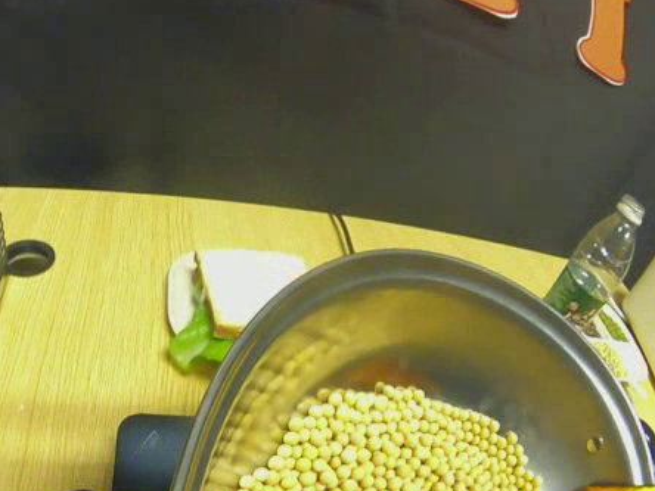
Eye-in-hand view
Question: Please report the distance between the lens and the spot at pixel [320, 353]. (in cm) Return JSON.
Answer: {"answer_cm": 20.5}

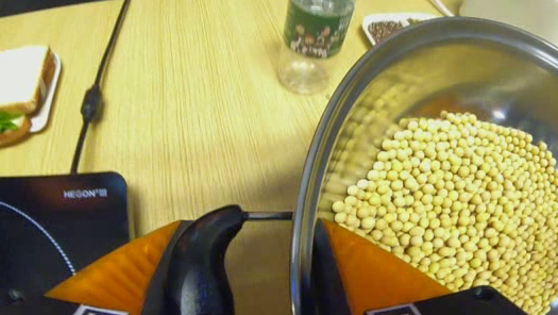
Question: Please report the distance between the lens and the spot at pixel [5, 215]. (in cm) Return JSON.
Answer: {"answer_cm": 18.4}

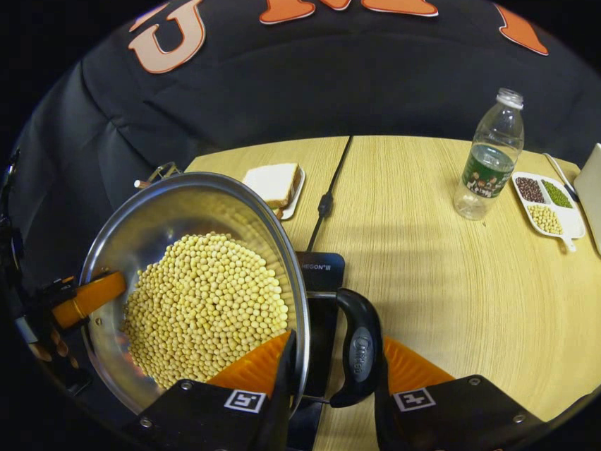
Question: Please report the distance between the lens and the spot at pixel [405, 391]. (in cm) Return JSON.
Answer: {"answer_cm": 6.4}

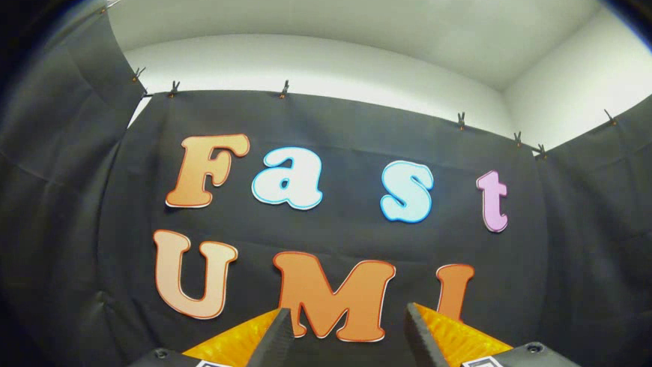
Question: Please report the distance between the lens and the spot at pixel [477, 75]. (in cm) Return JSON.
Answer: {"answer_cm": 163.1}

